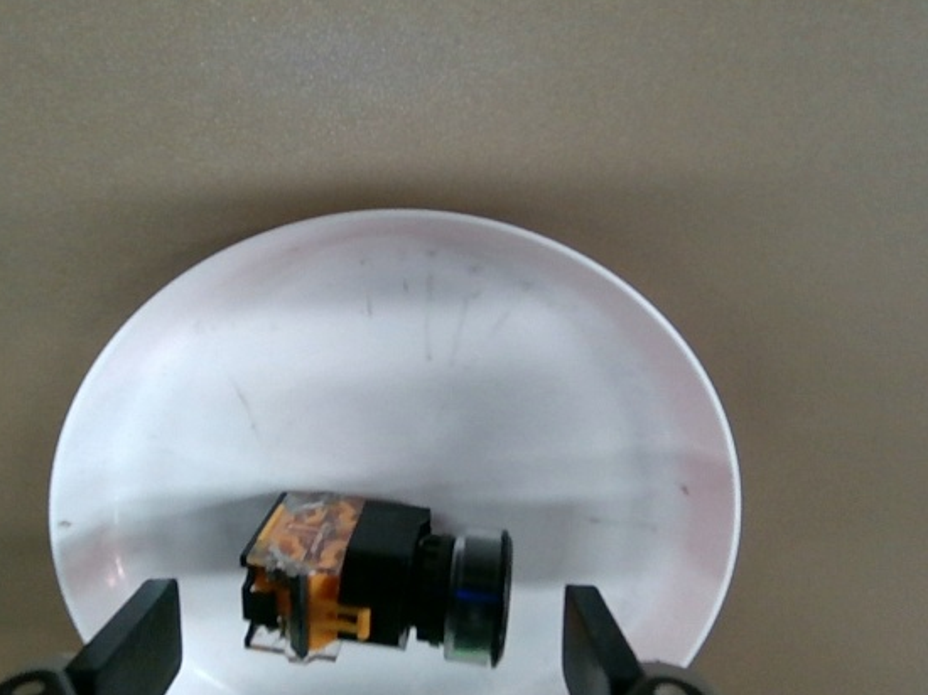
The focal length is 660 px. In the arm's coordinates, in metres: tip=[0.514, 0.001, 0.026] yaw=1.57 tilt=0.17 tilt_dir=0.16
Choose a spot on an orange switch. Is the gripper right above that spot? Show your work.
Orange switch: pixel (368, 587)
Where the gripper would land: (377, 600)
Gap right in the image ≈ -0.002 m
Gap up in the image ≈ 0.006 m
Image right, in the arm's axes = (cos(yaw), sin(yaw)) = (cos(1.57), sin(1.57)) = (0.001, 1.000)
Image up, in the arm's axes = (-sin(yaw), cos(yaw)) = (-1.000, 0.001)
Move = gap right × image right + gap up × image up = -0.002 × (0.001, 1.000) + 0.006 × (-1.000, 0.001) = (-0.006, -0.002) m
Target = tip + move = (0.514, 0.001) + (-0.006, -0.002) = (0.508, -0.001) m
Length of the move = √((-0.006)² + (-0.002)²) = 0.006 m
Lined up (within 0.02 m)? 0.006 < 0.02, so yes
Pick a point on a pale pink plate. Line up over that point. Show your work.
Pale pink plate: pixel (383, 343)
Where the gripper would land: (377, 600)
Gap right in the image ≈ 0.003 m
Gap up in the image ≈ 0.059 m
Image right, in the arm's axes = (cos(yaw), sin(yaw)) = (cos(1.57), sin(1.57)) = (0.001, 1.000)
Image up, in the arm's axes = (-sin(yaw), cos(yaw)) = (-1.000, 0.001)
Move = gap right × image right + gap up × image up = 0.003 × (0.001, 1.000) + 0.059 × (-1.000, 0.001) = (-0.059, 0.003) m
Target = tip + move = (0.514, 0.001) + (-0.059, 0.003) = (0.455, 0.004) m
Length of the move = √((-0.059)² + 0.003²) = 0.059 m
Lined up before moving (within 0.02 m)? 0.059 ≥ 0.02, so no
